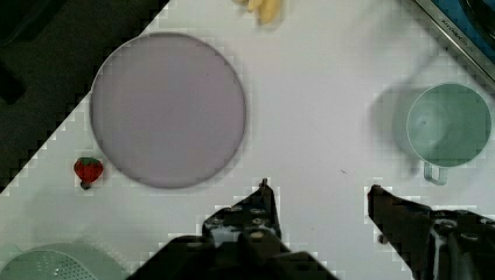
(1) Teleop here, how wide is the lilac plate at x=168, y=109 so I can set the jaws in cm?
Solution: about 21.9 cm
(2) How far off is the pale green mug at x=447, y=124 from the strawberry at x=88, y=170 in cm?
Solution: about 52.4 cm
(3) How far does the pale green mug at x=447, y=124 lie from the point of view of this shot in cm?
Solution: about 52.7 cm
